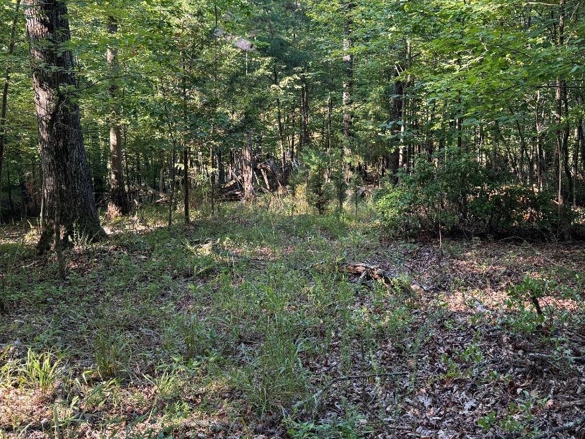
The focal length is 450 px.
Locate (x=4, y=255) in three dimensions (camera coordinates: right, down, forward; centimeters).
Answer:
(-463, 53, 767)

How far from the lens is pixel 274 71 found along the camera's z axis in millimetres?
16148

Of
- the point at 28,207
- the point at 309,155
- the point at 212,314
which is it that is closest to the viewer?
the point at 212,314

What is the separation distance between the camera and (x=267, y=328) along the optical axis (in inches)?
185

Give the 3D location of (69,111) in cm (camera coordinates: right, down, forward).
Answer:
(-338, -168, 689)

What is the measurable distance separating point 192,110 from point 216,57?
1203mm

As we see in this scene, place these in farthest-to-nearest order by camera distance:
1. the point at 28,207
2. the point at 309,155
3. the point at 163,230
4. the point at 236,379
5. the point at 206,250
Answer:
the point at 28,207
the point at 309,155
the point at 163,230
the point at 206,250
the point at 236,379

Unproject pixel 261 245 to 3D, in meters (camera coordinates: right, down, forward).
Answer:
(-0.52, 0.40, 7.96)

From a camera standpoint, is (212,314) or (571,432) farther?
(212,314)

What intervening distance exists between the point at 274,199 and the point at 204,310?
7.62 meters

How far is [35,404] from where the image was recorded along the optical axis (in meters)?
3.67

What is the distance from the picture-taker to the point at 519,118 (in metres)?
6.32

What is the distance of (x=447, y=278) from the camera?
597 cm

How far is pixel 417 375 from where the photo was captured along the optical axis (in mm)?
3896

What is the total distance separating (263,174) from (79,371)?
38.4 ft

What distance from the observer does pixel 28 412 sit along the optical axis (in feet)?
11.7

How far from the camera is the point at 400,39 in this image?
9.14 m

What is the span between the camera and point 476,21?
642 centimetres

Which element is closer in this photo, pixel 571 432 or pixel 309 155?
pixel 571 432

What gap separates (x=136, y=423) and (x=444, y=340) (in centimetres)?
271

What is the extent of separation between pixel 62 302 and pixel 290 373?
3270mm

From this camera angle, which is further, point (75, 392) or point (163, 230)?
point (163, 230)

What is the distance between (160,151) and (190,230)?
383cm
